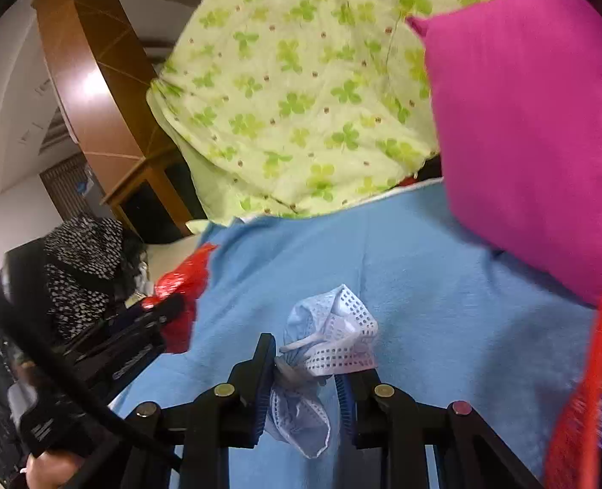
camera to the surface at 409,322 distance pls
Round it.
Around 29cm

camera to the surface at 439,302 distance pls
Round it.
Around 29cm

camera to the surface at 378,296 distance pls
Round it.
Around 36cm

camera to the surface at 201,308 distance pls
Round it.
Around 58cm

camera to the surface at 188,193 distance pls
Round it.
Around 108cm

camera to the surface at 290,216 distance pls
Round it.
Around 79cm

Tell me how far into the scene the surface at 271,486 sits, measured from the camera. Round it.
Around 18cm

